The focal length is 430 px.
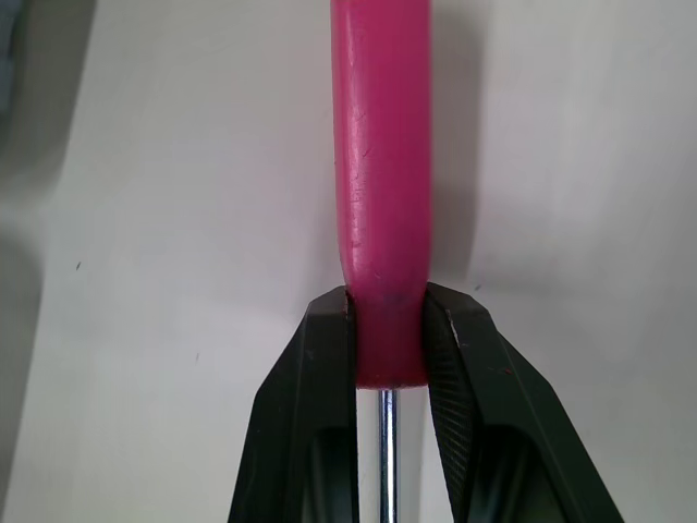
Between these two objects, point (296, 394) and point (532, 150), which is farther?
point (532, 150)

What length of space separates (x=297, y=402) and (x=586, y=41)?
96 mm

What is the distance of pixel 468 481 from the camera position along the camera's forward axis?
0.07m

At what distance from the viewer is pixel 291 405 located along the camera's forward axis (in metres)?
0.06

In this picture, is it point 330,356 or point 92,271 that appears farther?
point 92,271

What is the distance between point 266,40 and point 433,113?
0.04m

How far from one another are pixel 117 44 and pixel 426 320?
0.10 meters

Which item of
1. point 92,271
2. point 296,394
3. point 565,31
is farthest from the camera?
point 92,271

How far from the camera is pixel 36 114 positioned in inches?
4.23

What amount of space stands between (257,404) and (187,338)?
0.182 ft

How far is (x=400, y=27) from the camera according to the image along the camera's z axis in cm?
7.9

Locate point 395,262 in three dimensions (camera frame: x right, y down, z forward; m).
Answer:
(0.010, 0.000, 0.087)

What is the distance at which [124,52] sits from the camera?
0.344 ft

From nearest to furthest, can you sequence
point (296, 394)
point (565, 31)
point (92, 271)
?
point (296, 394)
point (565, 31)
point (92, 271)

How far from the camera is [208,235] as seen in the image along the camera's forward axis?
0.354 ft

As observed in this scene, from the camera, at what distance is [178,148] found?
107 millimetres

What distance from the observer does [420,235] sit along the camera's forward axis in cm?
8.7

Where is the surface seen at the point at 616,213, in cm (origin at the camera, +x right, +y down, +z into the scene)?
(6.0, -1.1, 9.5)

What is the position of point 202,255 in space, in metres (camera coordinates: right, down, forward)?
(-0.038, -0.002, 0.109)

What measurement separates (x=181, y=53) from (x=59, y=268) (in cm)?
6.5

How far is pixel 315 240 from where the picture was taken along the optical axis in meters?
0.10

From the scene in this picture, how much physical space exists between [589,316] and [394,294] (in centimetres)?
4.7
